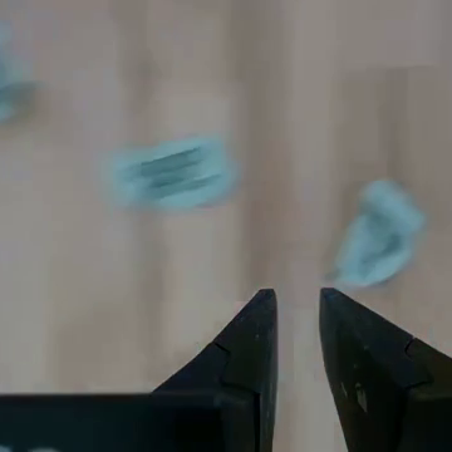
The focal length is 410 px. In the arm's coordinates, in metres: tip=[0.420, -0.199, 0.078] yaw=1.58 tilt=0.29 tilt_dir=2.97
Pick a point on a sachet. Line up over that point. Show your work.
Sachet: at (379, 232)
Spot straight below the gripper: (270, 259)
Error right in the picture ≈ 0.051 m
Error up in the picture ≈ 0.013 m
Picture right, in the arm's axes = (cos(yaw), sin(yaw)) = (cos(1.58), sin(1.58)) = (-0.009, 1.000)
Picture up, in the arm's axes = (-sin(yaw), cos(yaw)) = (-1.000, -0.009)
Move = error right · picture right + error up · picture up = 0.051 · (-0.009, 1.000) + 0.013 · (-1.000, -0.009) = (-0.013, 0.051) m
Goal = tip + move = (0.420, -0.199) + (-0.013, 0.051) = (0.407, -0.148) m
Length of the move = √((-0.013)² + 0.051²) = 0.053 m
Lined up already (within 0.02 m)? 0.053 ≥ 0.02, so no
